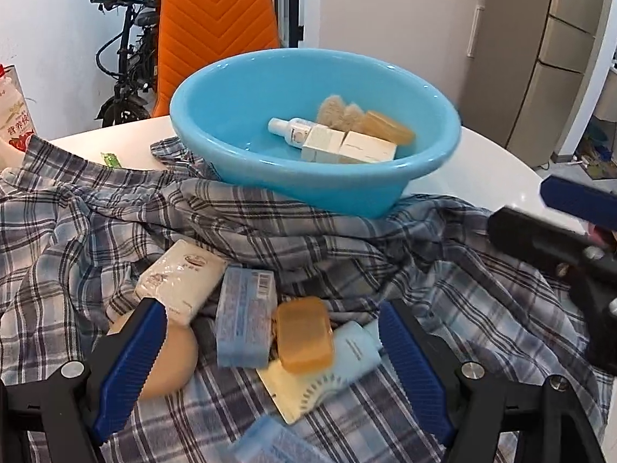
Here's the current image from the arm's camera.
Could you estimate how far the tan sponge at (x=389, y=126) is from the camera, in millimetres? 361 millimetres.
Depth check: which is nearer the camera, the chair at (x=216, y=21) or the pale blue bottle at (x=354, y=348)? The pale blue bottle is in front.
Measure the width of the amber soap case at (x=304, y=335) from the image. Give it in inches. I'd say 1.7 inches.
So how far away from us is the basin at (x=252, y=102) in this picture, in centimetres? The basin at (x=252, y=102) sits about 43.7 centimetres away.
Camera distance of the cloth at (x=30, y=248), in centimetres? Roughly 29.7 centimetres from the viewpoint.
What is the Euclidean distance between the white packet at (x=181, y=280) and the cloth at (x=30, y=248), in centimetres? About 19.9 centimetres apart.
